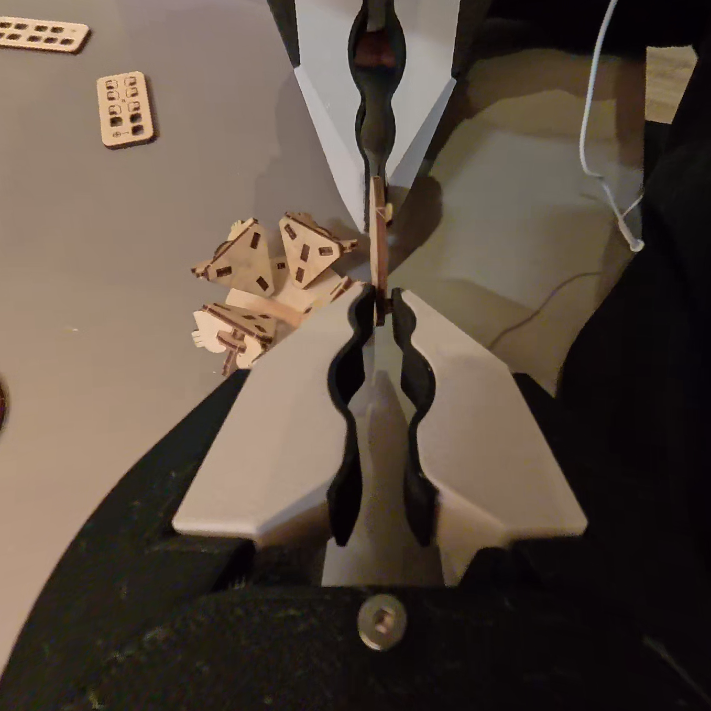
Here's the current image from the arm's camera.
camera depth of the grey table at <51, 222>: 206 mm.
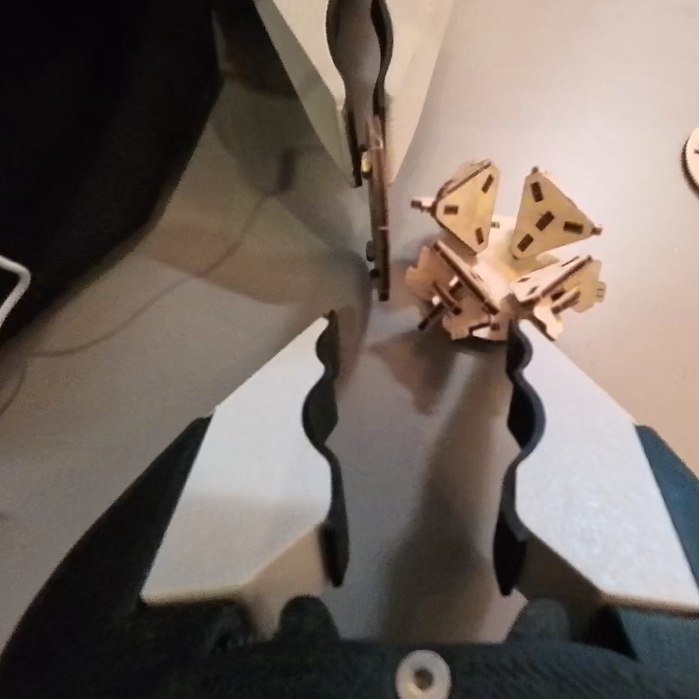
camera depth of the half-built wooden model at <501, 262>: 143 mm.
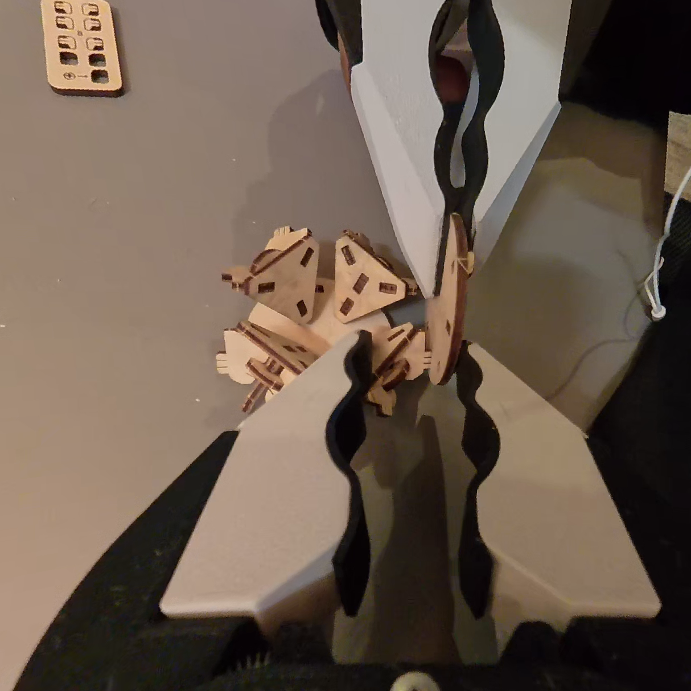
camera depth of the small tabbed wooden bracket at <391, 367>: 151 mm.
